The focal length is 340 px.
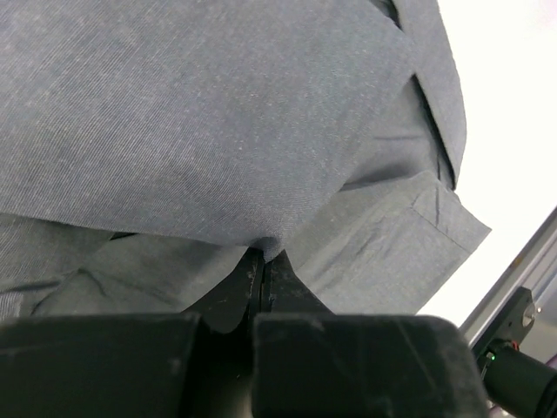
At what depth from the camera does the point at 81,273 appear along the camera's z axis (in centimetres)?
12.4

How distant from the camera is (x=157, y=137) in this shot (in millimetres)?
101

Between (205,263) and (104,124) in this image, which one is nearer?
(104,124)

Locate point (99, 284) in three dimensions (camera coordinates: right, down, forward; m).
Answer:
(-0.069, 0.027, 0.129)

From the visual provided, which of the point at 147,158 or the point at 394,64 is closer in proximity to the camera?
the point at 147,158

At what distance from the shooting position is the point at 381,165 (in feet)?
0.67

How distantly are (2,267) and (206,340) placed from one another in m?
0.09

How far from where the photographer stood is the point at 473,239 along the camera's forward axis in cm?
23.0

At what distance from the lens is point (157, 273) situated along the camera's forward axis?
0.468 ft

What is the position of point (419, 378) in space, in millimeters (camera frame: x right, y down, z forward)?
(12, 14, 30)

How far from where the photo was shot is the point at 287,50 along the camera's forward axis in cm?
12.4

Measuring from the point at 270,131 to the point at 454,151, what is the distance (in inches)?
6.55

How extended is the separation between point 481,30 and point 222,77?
235 millimetres

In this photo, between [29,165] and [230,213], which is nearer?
[29,165]

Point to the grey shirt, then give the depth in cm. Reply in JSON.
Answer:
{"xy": [218, 113], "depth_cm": 11.1}

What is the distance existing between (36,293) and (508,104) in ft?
1.16

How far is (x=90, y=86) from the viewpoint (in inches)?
3.74

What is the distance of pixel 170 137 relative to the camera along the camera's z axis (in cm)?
10.2
